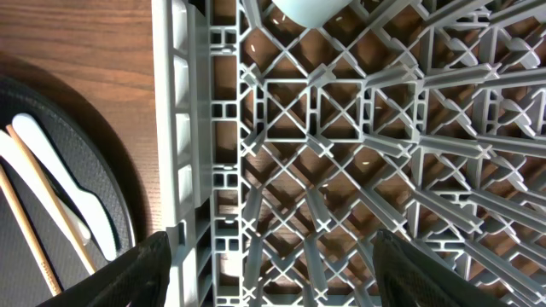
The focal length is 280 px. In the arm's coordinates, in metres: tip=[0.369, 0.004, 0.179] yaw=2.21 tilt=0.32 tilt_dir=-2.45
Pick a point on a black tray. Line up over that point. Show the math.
Black tray: pixel (23, 286)
Going straight down, the gripper lands at: (274, 166)
Offset right in the image ≈ -0.279 m
Offset up in the image ≈ -0.139 m
Image right, in the arm's axes = (cos(yaw), sin(yaw)) = (cos(2.21), sin(2.21)) = (-0.597, 0.803)
Image up, in the arm's axes = (-sin(yaw), cos(yaw)) = (-0.803, -0.597)
Move = offset right · image right + offset up · image up = -0.279 · (-0.597, 0.803) + (-0.139) · (-0.803, -0.597) = (0.278, -0.141) m
New position = tip + move = (0.369, 0.004) + (0.278, -0.141) = (0.647, -0.137) m
Length of the move = √(0.278² + (-0.141)²) = 0.312 m
Already lined up (within 0.02 m)? 0.312 ≥ 0.02, so no
